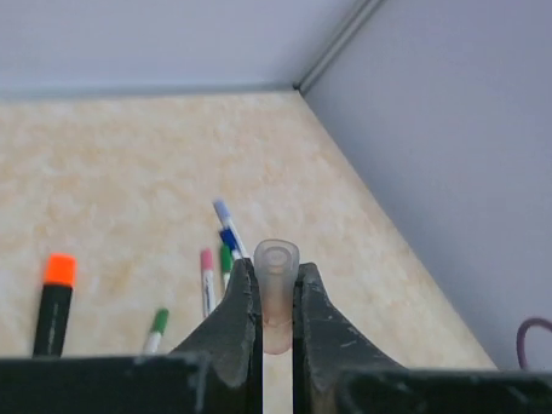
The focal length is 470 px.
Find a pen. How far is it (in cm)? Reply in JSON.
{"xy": [207, 263], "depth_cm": 58.4}
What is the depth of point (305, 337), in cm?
8.8
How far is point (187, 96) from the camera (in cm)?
75.6
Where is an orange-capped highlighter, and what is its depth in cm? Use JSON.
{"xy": [59, 275], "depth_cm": 46.1}
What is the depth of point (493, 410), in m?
0.03
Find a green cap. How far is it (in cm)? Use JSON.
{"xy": [161, 317], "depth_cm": 50.7}
